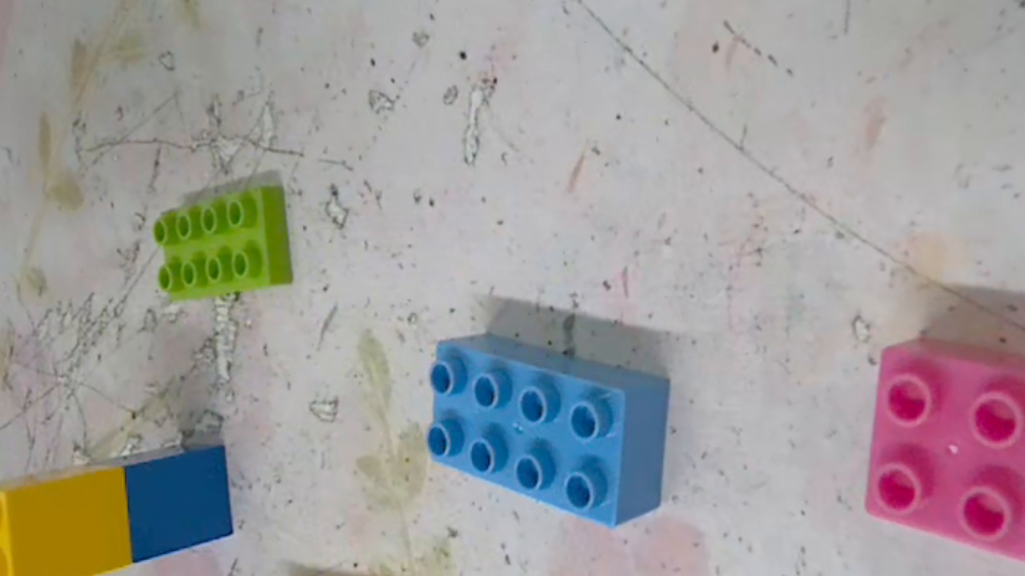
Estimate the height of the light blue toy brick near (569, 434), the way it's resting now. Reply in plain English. It stands 2.3 cm high.
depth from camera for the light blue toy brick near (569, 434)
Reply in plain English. Depth: 24.1 cm.
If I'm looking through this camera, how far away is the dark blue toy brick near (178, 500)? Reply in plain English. Approximately 35.6 cm.
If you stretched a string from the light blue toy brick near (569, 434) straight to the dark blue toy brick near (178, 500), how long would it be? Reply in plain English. Approximately 18.7 cm.
